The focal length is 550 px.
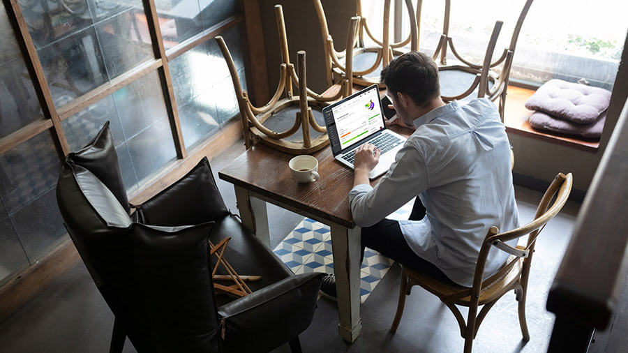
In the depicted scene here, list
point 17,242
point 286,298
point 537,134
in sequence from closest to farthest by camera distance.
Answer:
1. point 286,298
2. point 17,242
3. point 537,134

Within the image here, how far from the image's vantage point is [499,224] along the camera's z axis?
6.55 ft

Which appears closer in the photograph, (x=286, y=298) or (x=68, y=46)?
(x=286, y=298)

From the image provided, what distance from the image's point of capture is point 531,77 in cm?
357

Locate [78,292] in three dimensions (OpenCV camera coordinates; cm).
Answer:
(-118, 58, 277)

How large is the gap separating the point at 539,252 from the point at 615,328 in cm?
82

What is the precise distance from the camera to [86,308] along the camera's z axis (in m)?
2.68

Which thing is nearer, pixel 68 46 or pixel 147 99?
pixel 68 46

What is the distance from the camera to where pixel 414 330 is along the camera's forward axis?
245cm

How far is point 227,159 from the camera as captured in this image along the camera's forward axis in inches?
148

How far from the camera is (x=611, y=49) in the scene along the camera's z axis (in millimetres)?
3172

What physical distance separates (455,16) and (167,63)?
1845mm

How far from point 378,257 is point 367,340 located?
56 cm

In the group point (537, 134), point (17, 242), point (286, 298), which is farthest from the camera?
point (537, 134)

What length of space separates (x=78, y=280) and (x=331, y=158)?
1.52 m

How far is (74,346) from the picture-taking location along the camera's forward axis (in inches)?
97.7

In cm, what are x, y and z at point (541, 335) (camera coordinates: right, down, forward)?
(98, 69, 239)

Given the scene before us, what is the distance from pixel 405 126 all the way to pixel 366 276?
78cm

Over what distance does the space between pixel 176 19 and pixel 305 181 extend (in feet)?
5.36

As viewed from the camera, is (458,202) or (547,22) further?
(547,22)

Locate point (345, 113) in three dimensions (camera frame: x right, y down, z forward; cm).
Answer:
(13, -26, 228)

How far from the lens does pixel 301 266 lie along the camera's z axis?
285 centimetres

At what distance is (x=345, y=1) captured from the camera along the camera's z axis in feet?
11.2
